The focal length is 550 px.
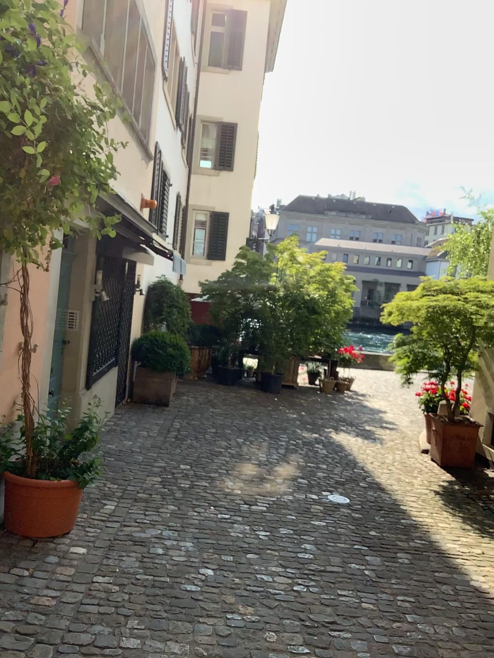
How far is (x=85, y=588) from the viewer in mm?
2740

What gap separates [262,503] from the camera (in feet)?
14.5

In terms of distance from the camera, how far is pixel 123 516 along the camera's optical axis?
376 cm

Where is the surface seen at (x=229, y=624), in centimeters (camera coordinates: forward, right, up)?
(258, -9, -140)

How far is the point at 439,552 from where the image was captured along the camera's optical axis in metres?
3.78

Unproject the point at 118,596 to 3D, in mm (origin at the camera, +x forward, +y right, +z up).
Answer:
(2701, -636, -1321)

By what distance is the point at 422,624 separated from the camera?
9.18 ft

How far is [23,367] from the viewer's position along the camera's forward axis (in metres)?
3.61

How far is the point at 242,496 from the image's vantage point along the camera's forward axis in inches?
179

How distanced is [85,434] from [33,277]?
1103 mm

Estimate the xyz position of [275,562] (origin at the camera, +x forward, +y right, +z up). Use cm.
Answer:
(330, 16, -141)

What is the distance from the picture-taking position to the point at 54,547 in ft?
10.4

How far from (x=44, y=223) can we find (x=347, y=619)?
2485mm

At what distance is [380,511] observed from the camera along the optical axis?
4.57 m
